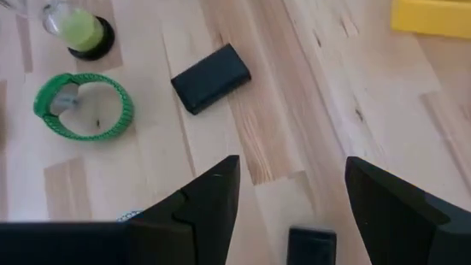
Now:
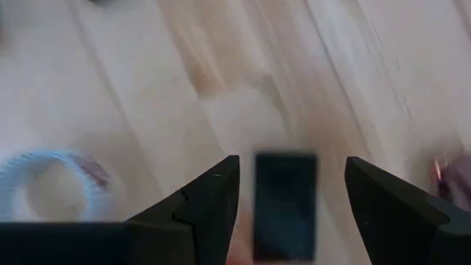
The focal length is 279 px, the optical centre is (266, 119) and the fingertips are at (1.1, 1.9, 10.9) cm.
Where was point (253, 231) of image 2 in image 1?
out of view
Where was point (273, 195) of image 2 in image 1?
[300, 261]
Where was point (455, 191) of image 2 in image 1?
out of view
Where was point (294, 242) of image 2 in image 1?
out of view
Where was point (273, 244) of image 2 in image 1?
out of view
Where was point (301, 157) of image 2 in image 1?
[323, 232]
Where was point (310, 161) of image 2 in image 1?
[331, 238]
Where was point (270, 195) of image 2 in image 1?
[298, 261]
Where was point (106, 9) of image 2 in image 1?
[203, 121]
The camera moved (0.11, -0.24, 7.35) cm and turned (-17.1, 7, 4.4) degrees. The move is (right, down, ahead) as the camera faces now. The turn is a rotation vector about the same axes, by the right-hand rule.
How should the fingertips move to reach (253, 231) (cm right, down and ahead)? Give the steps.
Match in image 1: out of view, so can't triangulate
Depth by eye ≈ 15.1 cm
Right of the camera = (x - centre x) × depth / focal length = (253 - 266) × 15.1 / 279 = -0.7 cm
Down from the camera = (y - centre y) × depth / focal length = (231 - 119) × 15.1 / 279 = 6.1 cm
From the fingertips = (right, down, depth) - fingertips = (-0.7, 6.1, 15.1) - (1.1, 1.9, 10.9) = (-1.8, 4.2, 4.2) cm
Between the fingers? no
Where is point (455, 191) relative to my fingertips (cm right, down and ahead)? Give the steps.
Match in image 1: out of view, so can't triangulate
Depth by eye ≈ 14.2 cm
Right of the camera = (x - centre x) × depth / focal length = (455 - 266) × 14.2 / 279 = 9.6 cm
Down from the camera = (y - centre y) × depth / focal length = (191 - 119) × 14.2 / 279 = 3.7 cm
From the fingertips = (right, down, depth) - fingertips = (9.6, 3.7, 14.2) - (1.1, 1.9, 10.9) = (8.5, 1.8, 3.3) cm
Between the fingers? no
